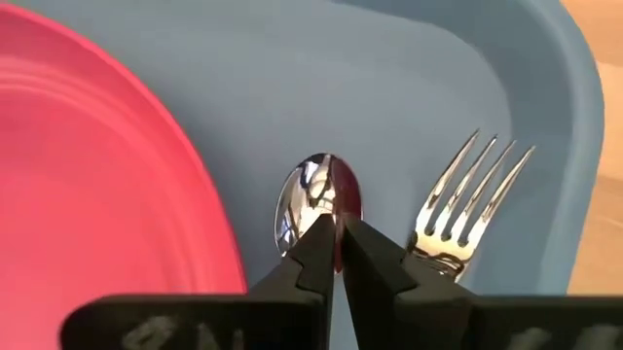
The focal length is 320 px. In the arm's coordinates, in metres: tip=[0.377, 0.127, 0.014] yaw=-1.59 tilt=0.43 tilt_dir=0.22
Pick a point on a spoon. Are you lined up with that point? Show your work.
Spoon: at (311, 195)
Where the gripper would land: (342, 223)
Error right in the picture ≈ -0.010 m
Error up in the picture ≈ 0.012 m
Picture right, in the arm's axes = (cos(yaw), sin(yaw)) = (cos(-1.59), sin(-1.59)) = (-0.019, -1.000)
Picture up, in the arm's axes = (-sin(yaw), cos(yaw)) = (1.000, -0.019)
Move = error right · picture right + error up · picture up = -0.010 · (-0.019, -1.000) + 0.012 · (1.000, -0.019) = (0.012, 0.010) m
New position = tip + move = (0.377, 0.127) + (0.012, 0.010) = (0.389, 0.137) m
Length of the move = √(0.012² + 0.010²) = 0.016 m
Lined up (within 0.02 m)? 0.016 < 0.02, so yes
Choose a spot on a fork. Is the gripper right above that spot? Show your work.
Fork: at (447, 246)
Where the gripper would land: (342, 223)
Error right in the picture ≈ 0.040 m
Error up in the picture ≈ -0.008 m
Picture right, in the arm's axes = (cos(yaw), sin(yaw)) = (cos(-1.59), sin(-1.59)) = (-0.019, -1.000)
Picture up, in the arm's axes = (-sin(yaw), cos(yaw)) = (1.000, -0.019)
Move = error right · picture right + error up · picture up = 0.040 · (-0.019, -1.000) + (-0.008) · (1.000, -0.019) = (-0.009, -0.040) m
New position = tip + move = (0.377, 0.127) + (-0.009, -0.040) = (0.368, 0.087) m
Length of the move = √((-0.009)² + (-0.040)²) = 0.041 m
Lined up (within 0.02 m)? 0.041 ≥ 0.02, so no
